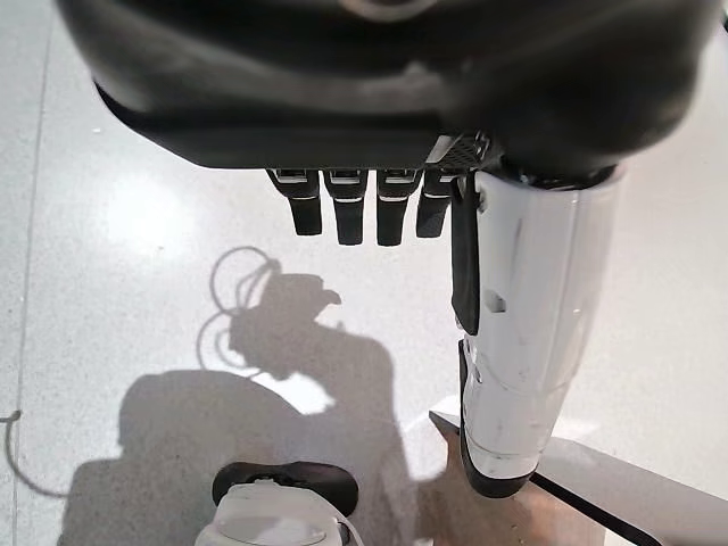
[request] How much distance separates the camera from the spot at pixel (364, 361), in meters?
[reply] 0.565 meters
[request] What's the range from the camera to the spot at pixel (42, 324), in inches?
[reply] 18.8 inches
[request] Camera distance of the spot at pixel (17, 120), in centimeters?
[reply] 53.9 centimeters
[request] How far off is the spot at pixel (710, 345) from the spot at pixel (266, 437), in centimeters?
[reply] 86.0 centimeters
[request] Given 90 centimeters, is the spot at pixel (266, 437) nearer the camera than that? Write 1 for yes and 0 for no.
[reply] 1
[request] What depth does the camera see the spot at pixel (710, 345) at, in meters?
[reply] 0.739 meters
